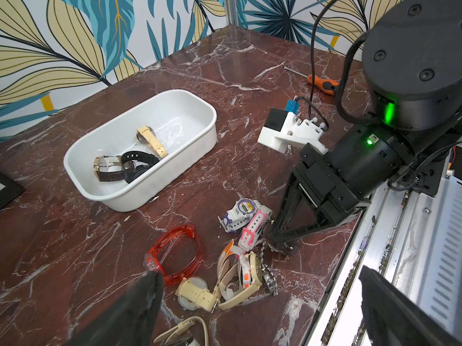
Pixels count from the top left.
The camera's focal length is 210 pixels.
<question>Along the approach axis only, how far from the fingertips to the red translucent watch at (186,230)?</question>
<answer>In the pointing direction, the distance still to close between the jaws and the red translucent watch at (186,230) is 17cm.</answer>
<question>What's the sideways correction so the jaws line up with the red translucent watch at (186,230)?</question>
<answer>The lateral move that lines the hand up with the red translucent watch at (186,230) is 11cm to the left.</answer>
